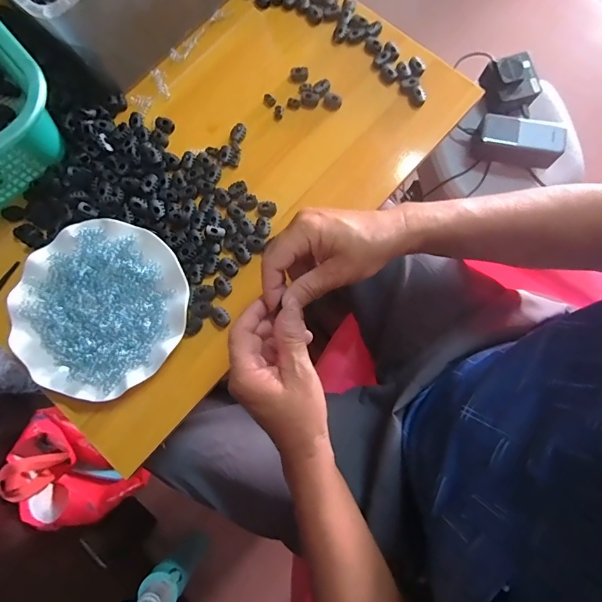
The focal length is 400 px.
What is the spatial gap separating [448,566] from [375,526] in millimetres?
137

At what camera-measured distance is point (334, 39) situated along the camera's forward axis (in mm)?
503

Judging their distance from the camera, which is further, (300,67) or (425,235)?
(300,67)

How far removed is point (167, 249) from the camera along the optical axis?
0.44 meters

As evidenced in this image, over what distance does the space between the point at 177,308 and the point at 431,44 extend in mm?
2061

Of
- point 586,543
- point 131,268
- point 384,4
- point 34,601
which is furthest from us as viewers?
point 384,4

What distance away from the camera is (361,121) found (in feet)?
1.61

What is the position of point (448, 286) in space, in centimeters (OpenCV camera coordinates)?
(17.9, -1.7, 49.0)

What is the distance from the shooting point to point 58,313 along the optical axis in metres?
0.42

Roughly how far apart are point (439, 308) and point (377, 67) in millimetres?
305

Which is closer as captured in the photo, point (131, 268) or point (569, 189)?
point (569, 189)

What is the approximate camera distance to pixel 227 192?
461 millimetres

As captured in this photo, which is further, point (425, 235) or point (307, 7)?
point (307, 7)

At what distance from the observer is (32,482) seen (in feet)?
2.31

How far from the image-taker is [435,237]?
34.4 cm

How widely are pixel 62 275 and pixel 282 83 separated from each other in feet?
1.12

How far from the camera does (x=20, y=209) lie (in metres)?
0.47

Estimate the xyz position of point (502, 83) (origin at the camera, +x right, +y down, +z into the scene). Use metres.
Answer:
(0.329, -0.356, 0.658)

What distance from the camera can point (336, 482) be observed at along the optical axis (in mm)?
342

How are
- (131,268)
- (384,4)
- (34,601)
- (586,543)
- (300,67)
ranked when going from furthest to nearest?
(384,4), (34,601), (300,67), (131,268), (586,543)

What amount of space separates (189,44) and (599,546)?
0.62m

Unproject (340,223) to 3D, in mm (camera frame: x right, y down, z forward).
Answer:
(33, -65, 333)

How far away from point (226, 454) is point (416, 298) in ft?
0.97
